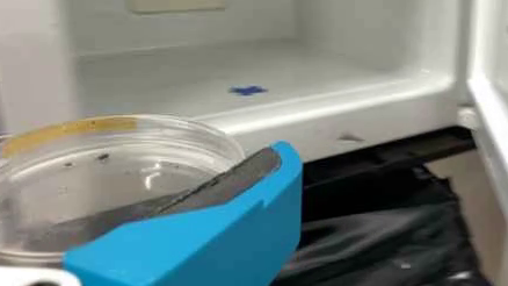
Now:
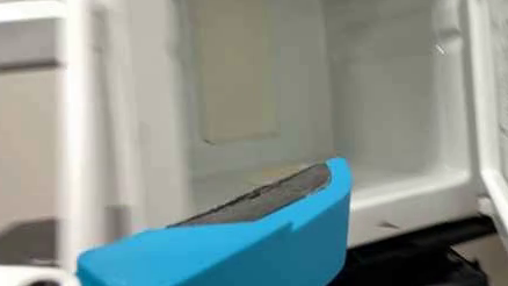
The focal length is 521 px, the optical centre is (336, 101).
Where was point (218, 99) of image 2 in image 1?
out of view
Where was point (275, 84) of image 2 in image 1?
out of view
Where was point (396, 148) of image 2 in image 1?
[366, 38]
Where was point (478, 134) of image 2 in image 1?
[471, 31]
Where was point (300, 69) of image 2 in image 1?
out of view
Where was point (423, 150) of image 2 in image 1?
[399, 44]
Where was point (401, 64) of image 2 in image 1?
out of view
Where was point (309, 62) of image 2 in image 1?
out of view
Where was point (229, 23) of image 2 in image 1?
out of view
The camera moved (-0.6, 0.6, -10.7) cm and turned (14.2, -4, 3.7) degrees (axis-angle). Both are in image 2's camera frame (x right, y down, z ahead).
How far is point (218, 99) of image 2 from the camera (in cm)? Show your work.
In image 1: out of view, so can't triangulate
Estimated depth ≈ 65.9 cm
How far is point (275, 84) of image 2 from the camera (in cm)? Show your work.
In image 1: out of view, so can't triangulate
Estimated depth ≈ 67.7 cm
